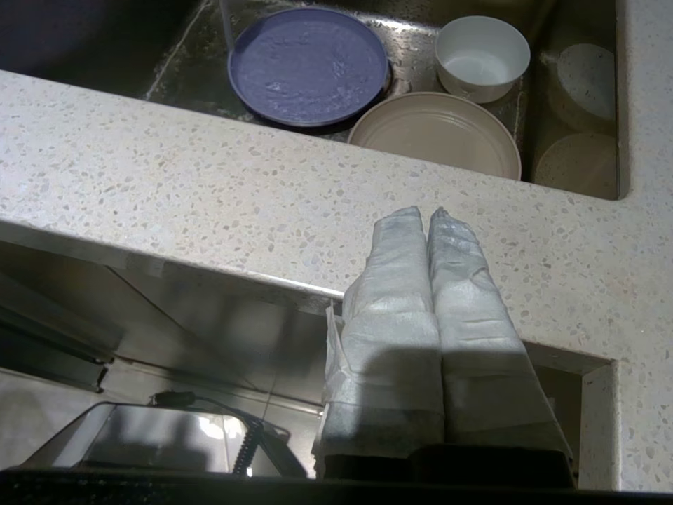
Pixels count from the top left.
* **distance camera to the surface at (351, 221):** 251 millimetres
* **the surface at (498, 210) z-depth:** 250 millimetres
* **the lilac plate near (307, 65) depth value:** 578 millimetres
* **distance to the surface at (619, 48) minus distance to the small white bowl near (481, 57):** -272 millimetres
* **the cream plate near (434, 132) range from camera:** 537 millimetres
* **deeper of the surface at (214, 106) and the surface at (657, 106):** the surface at (214, 106)
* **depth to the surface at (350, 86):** 564 millimetres
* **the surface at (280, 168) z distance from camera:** 269 millimetres
